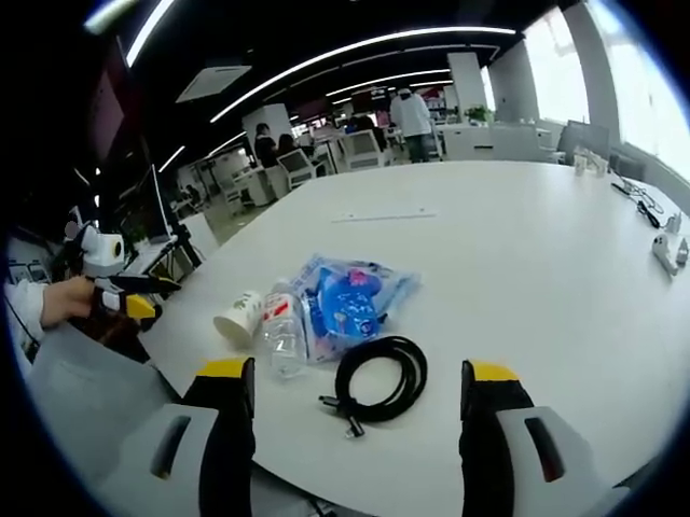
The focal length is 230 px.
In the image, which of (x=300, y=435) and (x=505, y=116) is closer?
(x=300, y=435)

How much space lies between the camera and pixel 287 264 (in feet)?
1.662

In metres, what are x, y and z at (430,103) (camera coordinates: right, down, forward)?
(1.882, -3.969, 4.456)

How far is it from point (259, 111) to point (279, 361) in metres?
6.424

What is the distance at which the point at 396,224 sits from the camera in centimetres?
53.4

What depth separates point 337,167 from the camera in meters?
3.706

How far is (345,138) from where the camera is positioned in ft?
8.350

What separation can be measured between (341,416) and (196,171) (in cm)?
654.2

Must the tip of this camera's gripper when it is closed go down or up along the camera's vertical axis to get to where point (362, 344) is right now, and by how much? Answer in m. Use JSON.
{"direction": "down", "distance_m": 0.044}

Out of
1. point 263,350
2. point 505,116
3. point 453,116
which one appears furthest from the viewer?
point 453,116

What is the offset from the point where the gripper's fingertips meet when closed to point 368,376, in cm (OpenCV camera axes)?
(0.3, 7.9, 11.3)

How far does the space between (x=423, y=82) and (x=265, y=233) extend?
5935 millimetres

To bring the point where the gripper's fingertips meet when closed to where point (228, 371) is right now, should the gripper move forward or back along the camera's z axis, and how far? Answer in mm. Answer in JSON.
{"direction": "back", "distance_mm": 46}

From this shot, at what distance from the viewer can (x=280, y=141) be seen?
2.701 meters

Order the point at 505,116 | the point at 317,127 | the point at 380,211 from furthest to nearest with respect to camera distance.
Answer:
the point at 505,116 > the point at 317,127 > the point at 380,211

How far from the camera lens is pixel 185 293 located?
53.1 cm

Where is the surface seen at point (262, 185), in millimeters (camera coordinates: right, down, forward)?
(-1817, -1481, 3980)

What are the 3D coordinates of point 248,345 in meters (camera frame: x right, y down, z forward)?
(-0.174, 0.136, 0.320)

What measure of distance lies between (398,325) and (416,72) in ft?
20.559

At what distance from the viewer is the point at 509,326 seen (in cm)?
23.5

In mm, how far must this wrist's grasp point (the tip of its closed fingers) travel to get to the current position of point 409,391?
120

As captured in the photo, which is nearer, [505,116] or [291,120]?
[505,116]

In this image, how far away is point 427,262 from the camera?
0.389 meters

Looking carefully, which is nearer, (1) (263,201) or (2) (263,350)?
(2) (263,350)

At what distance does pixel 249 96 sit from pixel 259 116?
3.113 feet

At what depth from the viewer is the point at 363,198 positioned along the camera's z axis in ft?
2.452

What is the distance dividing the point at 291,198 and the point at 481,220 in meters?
0.848
